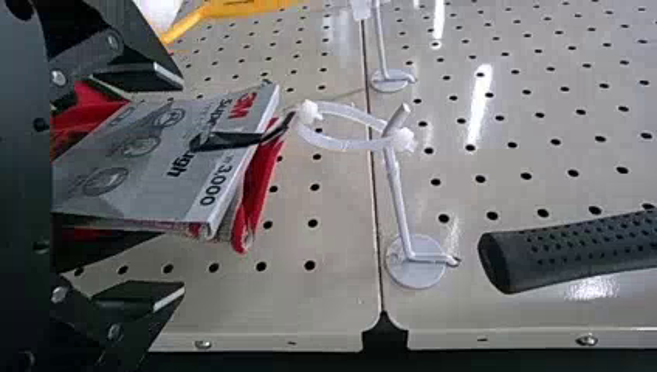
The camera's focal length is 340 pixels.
Input: Guess how far the hook at (x=399, y=194) is from the lens. In cm, please. Digits only.
Output: 15.3
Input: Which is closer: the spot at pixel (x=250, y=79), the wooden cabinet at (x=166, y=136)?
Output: wooden cabinet not found
Input: i need the depth for the spot at pixel (x=391, y=65)
In cm, please. Digits only.
Output: 32.0
Input: Would you say the spot at pixel (x=428, y=19) sits under 90 cm away from the camera? Yes or no?
Output: yes
